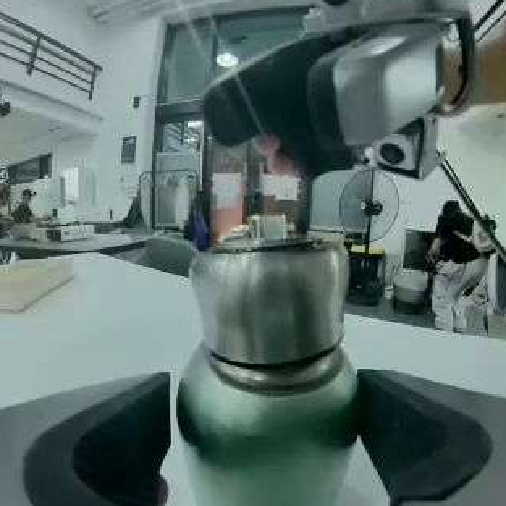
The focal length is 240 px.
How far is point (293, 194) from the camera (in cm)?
329.9
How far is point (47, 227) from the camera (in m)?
1.20
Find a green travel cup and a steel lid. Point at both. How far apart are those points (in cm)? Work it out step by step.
Green travel cup: at (264, 448), depth ≈ 5.8 cm
Steel lid: at (270, 303), depth ≈ 5.7 cm
Gap in the image plane ≈ 4.2 cm
Depth gap = 5.8 - 5.7 = 0.1 cm
Straight-line distance = sqrt(gap in the image plane^2 + depth gap^2) = sqrt(4.2^2 + 0.1^2) = 4.2 cm
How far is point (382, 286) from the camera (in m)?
2.70
